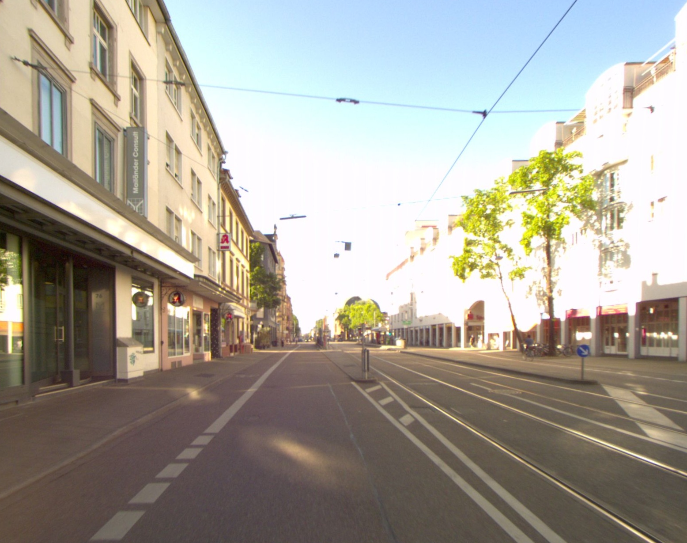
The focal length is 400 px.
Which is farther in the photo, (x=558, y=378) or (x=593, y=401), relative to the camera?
(x=558, y=378)

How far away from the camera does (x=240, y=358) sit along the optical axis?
25748 mm

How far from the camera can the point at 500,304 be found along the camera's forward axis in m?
44.2

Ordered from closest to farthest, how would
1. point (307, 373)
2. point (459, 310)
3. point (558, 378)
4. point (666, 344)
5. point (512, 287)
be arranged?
point (558, 378)
point (307, 373)
point (666, 344)
point (512, 287)
point (459, 310)

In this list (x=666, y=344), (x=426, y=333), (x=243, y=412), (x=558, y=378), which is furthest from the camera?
(x=426, y=333)

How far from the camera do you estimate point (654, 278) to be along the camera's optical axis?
26.2 m

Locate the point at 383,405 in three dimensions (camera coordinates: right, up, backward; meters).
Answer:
(0.93, -3.24, -9.52)

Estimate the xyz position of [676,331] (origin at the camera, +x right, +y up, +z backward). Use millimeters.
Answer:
(20982, -4095, -28439)

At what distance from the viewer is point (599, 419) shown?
8.36m

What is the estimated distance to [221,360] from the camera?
23.1 metres

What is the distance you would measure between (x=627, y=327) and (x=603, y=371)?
13.6 m

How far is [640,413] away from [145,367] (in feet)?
44.8

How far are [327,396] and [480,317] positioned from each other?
46052 millimetres

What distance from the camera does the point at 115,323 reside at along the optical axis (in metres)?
10.9

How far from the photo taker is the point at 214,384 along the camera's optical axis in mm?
12641

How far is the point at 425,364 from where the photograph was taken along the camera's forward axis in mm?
23525

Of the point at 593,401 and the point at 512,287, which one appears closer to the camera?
the point at 593,401

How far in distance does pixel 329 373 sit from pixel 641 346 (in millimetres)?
21005

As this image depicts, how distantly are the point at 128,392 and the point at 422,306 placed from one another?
64.4m

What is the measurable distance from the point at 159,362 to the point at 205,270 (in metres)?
8.22

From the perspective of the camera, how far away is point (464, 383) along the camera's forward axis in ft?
46.7

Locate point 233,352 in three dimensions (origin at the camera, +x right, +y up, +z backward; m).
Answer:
(-8.37, -5.99, -28.83)

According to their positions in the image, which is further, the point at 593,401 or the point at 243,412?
the point at 593,401
